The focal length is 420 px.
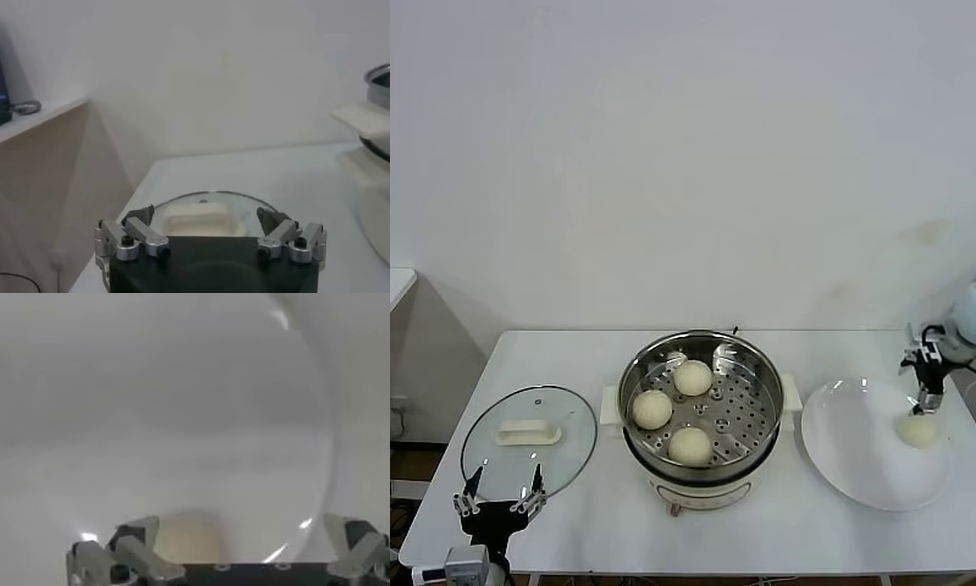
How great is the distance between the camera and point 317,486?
14.40 inches

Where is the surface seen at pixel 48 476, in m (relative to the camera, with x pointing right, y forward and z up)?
(-0.118, 0.347, -0.030)

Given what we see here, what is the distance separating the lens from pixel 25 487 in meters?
0.34

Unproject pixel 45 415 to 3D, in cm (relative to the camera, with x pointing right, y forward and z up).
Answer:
(-11.9, 34.3, 1.9)

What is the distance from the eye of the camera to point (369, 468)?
1.269 ft

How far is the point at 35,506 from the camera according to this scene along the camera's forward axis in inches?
13.65

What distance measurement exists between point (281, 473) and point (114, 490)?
145 millimetres

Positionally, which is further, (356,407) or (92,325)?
(356,407)

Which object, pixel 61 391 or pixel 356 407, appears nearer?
pixel 61 391

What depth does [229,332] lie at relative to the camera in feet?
1.16

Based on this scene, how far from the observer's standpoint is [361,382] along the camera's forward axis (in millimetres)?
379

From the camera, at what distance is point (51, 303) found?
0.33m

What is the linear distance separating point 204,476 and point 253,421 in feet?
0.21

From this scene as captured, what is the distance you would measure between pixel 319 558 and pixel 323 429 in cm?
11.7

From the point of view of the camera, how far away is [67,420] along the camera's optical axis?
0.34 metres

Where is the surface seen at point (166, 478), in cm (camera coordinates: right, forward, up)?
(-2.4, 35.8, -3.3)

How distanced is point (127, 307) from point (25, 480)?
0.16 m

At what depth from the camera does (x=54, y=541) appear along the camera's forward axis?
351 millimetres

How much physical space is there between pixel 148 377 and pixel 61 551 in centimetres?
16.0

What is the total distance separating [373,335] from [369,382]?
0.145 ft
